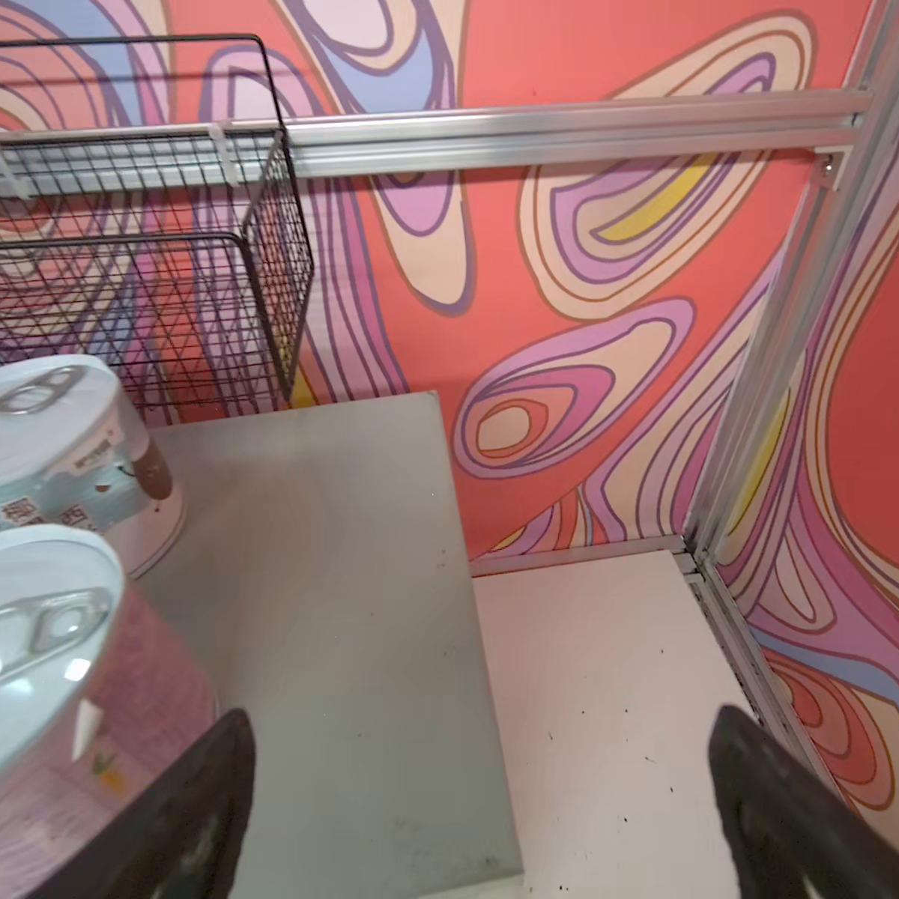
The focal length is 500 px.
- Does the white-lidded can at (20, 447) lie left or right of the jaws? Tell me briefly.
- The answer is left.
- Along the direction of approach, how far does the white-lidded can at (20, 447) lie ahead of the tips? Tell me briefly.
- Looks like 9.4 cm.
- Vertical offset of the white-lidded can at (20, 447) w.r.t. gripper axis, tool frame. Tell me briefly.
- Target offset 1.0 cm up.
